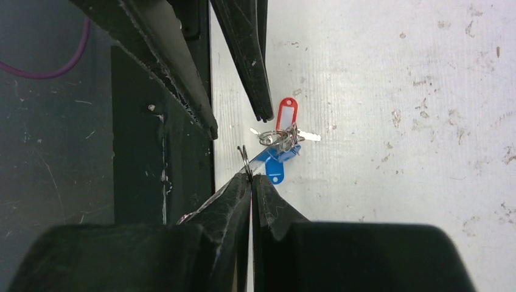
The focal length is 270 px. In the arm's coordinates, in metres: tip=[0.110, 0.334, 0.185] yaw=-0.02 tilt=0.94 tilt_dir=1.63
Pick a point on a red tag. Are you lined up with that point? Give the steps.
Red tag: pixel (287, 112)
Spot straight below the gripper: (269, 168)
Offset right in the image ≈ 0.024 m
Offset up in the image ≈ 0.069 m
Image right, in the arm's axes = (cos(yaw), sin(yaw)) = (cos(-0.02), sin(-0.02)) = (1.000, -0.020)
Image up, in the arm's axes = (-sin(yaw), cos(yaw)) = (0.020, 1.000)
Move = offset right · image right + offset up · image up = 0.024 · (1.000, -0.020) + 0.069 · (0.020, 1.000) = (0.025, 0.069) m
New position = tip + move = (0.110, 0.334) + (0.025, 0.069) = (0.135, 0.403) m
Distance to move = √(0.025² + 0.069²) = 0.073 m
Lined up (within 0.02 m)? 0.073 ≥ 0.02, so no
